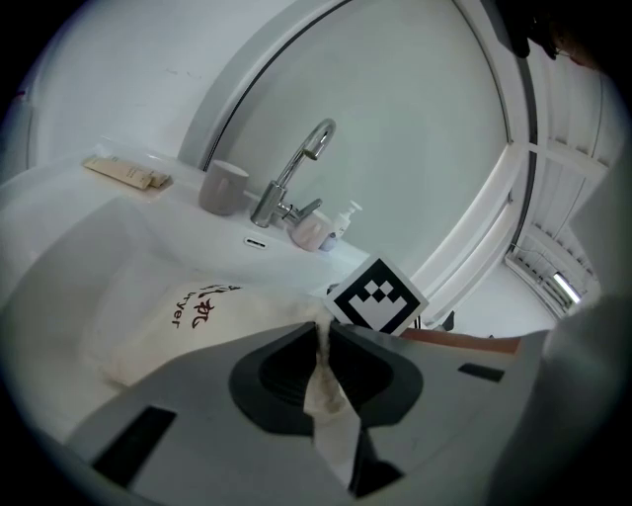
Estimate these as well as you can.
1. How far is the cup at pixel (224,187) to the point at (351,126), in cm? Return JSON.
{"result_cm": 48.1}
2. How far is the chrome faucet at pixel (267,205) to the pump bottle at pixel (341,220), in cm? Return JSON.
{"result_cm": 20.5}
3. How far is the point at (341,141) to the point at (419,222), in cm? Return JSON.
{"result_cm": 68.9}
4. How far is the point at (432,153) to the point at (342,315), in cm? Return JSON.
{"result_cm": 90.2}
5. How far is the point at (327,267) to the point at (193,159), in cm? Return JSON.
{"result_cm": 50.6}
